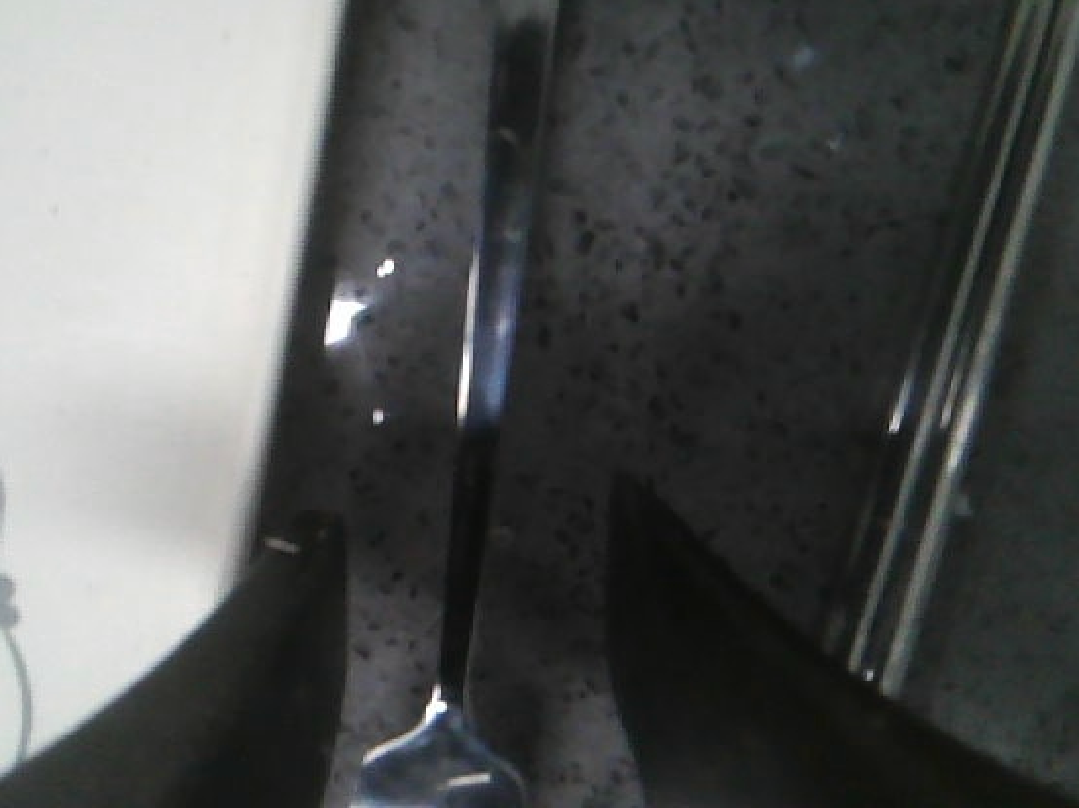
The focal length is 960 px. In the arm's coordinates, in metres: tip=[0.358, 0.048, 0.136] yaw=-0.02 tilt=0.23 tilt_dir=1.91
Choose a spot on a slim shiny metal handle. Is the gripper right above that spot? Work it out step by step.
Slim shiny metal handle: at (483, 348)
Going straight down, the gripper lands at: (499, 509)
Gap right in the image ≈ -0.001 m
Gap up in the image ≈ 0.024 m
Image right, in the arm's axes = (cos(yaw), sin(yaw)) = (cos(-0.02), sin(-0.02)) = (1.000, -0.020)
Image up, in the arm's axes = (-sin(yaw), cos(yaw)) = (0.020, 1.000)
Move = gap right * image right + gap up * image up = -0.001 * (1.000, -0.020) + 0.024 * (0.020, 1.000) = (-0.001, 0.024) m
Target = tip + move = (0.358, 0.048) + (-0.001, 0.024) = (0.357, 0.072) m
Distance to move = sqrt((-0.001)^2 + 0.024^2) = 0.024 m
Lined up (within 0.02 m)? 0.024 >= 0.02, so no
